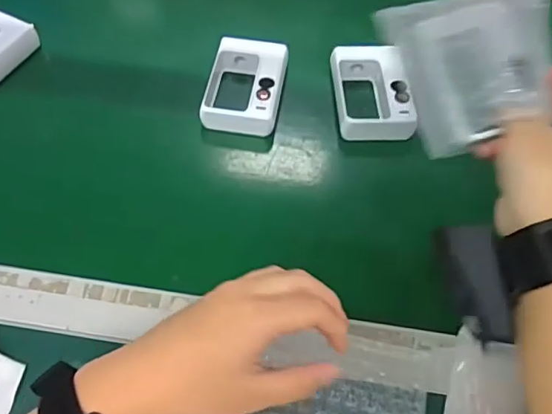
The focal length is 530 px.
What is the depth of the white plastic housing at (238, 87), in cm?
49.0
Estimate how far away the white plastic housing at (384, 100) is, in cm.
48.3
